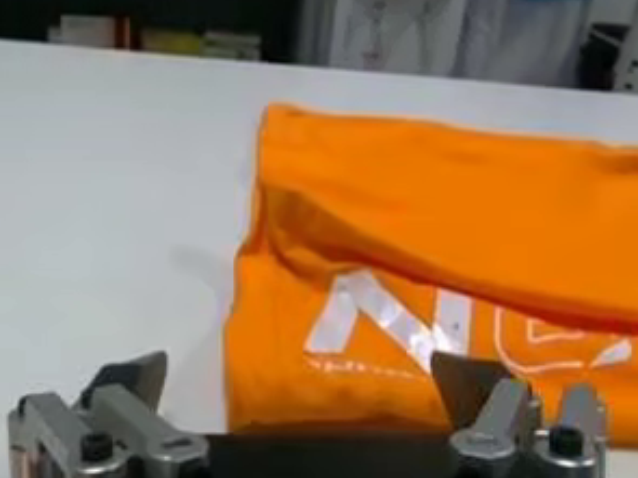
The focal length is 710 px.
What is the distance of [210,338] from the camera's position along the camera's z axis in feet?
0.90

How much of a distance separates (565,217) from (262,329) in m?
0.21

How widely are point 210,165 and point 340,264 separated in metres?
0.13

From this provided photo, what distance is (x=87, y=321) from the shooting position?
0.896ft

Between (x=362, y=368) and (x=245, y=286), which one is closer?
(x=362, y=368)

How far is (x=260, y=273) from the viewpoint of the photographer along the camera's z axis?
1.014ft

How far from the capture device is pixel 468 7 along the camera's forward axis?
6.524ft

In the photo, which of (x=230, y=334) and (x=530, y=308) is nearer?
(x=230, y=334)

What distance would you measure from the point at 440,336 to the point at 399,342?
1.9 centimetres

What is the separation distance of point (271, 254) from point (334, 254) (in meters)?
0.03

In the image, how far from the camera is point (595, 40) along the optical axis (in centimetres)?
193.7

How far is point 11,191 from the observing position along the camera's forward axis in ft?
1.19

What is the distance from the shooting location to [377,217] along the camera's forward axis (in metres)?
0.37

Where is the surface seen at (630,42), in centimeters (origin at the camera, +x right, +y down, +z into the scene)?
(74.8, -47.5, 173.0)

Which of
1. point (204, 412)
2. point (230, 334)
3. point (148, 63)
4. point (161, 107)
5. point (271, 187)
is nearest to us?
point (204, 412)

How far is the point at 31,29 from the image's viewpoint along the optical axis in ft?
6.11

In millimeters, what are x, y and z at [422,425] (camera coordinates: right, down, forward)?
(35, 63, 247)

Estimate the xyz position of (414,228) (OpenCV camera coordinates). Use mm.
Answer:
(48, -6, 371)

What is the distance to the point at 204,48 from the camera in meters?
1.84

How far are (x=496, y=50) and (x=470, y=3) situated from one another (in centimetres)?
15.9

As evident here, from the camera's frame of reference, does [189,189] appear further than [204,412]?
Yes

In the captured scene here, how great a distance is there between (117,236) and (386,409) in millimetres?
159

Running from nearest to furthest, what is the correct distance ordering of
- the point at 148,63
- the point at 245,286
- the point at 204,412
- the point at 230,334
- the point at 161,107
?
the point at 204,412 → the point at 230,334 → the point at 245,286 → the point at 161,107 → the point at 148,63
